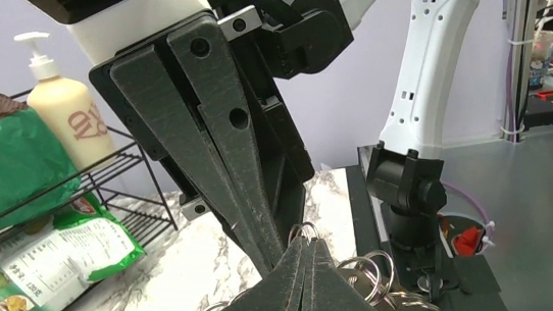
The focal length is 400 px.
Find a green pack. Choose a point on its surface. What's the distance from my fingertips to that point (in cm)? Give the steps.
Where the fingertips would meet: pixel (310, 247), depth ≈ 14.9 cm
Green pack: pixel (76, 248), depth ≈ 50.4 cm
Forward = object depth - fingertip depth = 50.4 - 14.9 = 35.5 cm
Right of the fingertips ≈ -31.3 cm
Down from the fingertips ≈ 4.7 cm
Total distance = √(forward² + right² + down²) = √(35.5² + (-31.3)² + 4.7²) = 47.6 cm
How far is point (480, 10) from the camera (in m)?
0.667
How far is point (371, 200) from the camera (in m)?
0.669
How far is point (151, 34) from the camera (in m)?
0.172
